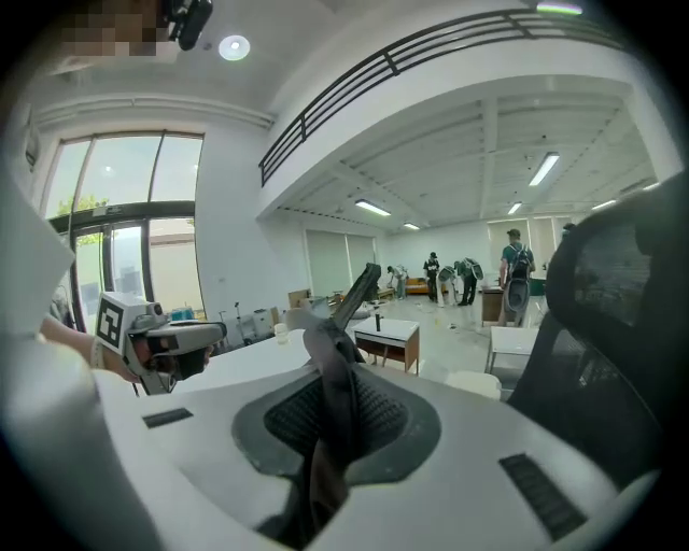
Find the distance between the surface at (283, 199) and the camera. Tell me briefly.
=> 2.37 m.
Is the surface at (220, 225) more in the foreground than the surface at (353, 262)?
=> yes
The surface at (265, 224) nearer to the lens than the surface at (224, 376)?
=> no
